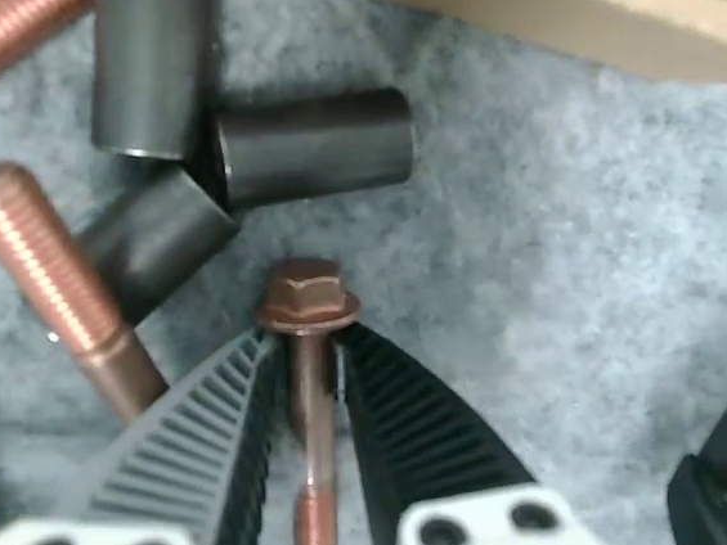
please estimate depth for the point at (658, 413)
0.143 meters from the camera.
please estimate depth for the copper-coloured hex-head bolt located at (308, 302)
0.106 meters from the camera.
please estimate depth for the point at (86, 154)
0.100 meters from the camera.
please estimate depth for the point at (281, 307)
0.107 meters from the camera.
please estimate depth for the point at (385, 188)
0.115 meters from the camera.
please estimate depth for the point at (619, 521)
0.147 meters from the camera.
